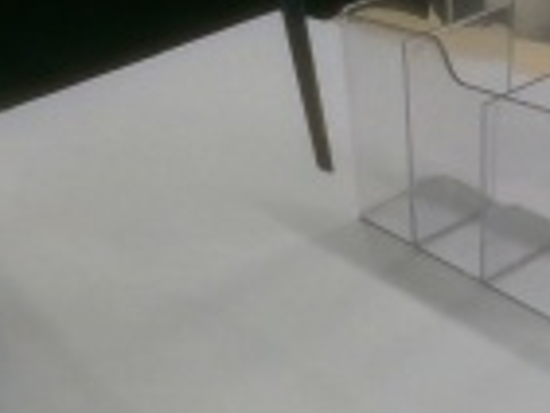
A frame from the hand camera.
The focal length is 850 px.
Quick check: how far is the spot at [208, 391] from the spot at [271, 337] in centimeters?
3.8
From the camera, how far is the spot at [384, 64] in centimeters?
34.9
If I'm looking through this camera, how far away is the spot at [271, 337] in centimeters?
33.6
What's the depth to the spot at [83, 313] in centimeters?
36.6
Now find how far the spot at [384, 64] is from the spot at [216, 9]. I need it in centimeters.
93.2
